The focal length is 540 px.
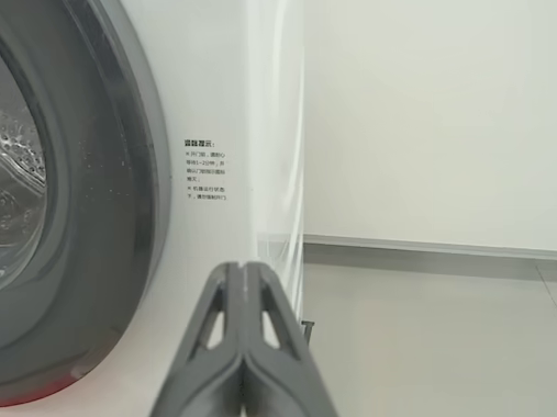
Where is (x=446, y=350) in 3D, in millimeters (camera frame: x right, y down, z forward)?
(277, 237, 900)

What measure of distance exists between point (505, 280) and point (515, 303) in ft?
0.283

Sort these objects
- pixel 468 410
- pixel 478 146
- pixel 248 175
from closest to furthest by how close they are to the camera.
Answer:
pixel 248 175, pixel 468 410, pixel 478 146

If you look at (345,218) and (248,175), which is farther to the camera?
(345,218)

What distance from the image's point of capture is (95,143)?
1.154 ft

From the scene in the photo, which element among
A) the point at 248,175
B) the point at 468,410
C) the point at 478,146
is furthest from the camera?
the point at 478,146

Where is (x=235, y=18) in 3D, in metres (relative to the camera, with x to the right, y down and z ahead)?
(-0.028, -0.118, 0.349)

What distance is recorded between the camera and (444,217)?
1054 mm

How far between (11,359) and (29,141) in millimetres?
180

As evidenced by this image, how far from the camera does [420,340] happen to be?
93.1cm

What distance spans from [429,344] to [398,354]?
0.061 meters

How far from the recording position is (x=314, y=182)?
3.463 feet

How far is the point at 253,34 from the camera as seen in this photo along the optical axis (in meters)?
0.357

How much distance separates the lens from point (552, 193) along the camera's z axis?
1.009 meters

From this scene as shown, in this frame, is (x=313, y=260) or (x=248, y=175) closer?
(x=248, y=175)

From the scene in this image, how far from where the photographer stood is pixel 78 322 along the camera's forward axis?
39.6cm

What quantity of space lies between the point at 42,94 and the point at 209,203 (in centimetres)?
13.5

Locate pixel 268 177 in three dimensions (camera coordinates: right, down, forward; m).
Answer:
(-0.009, -0.024, 0.435)

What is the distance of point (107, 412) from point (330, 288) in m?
0.671

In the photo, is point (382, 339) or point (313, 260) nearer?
point (382, 339)

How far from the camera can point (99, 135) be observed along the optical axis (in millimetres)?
349

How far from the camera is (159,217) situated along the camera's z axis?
376 mm

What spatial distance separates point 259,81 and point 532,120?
73.0 centimetres
